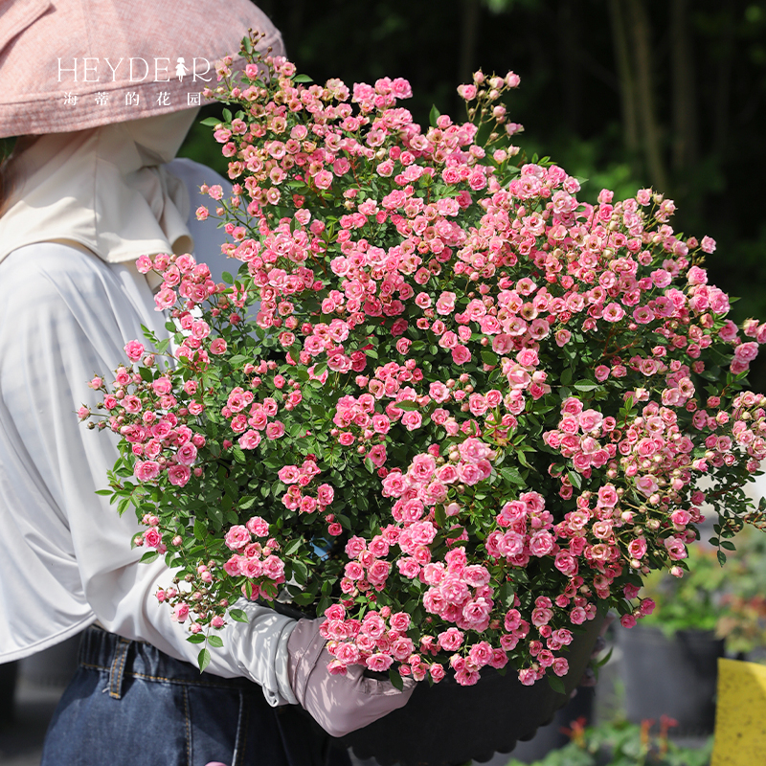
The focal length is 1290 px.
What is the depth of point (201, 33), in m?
1.334
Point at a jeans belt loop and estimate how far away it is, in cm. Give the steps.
Pixel: (118, 667)
Edges: (114, 699), (123, 638)
Apparent size = √((123 − 114)² + (699 − 638)²) = 62 px
Physical size ≈ 6.5 cm
Distance = focal length × physical size / apparent size = 1290 × 6.5 / 62 = 135.2 cm
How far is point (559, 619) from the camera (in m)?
1.167
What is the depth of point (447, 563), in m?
1.086
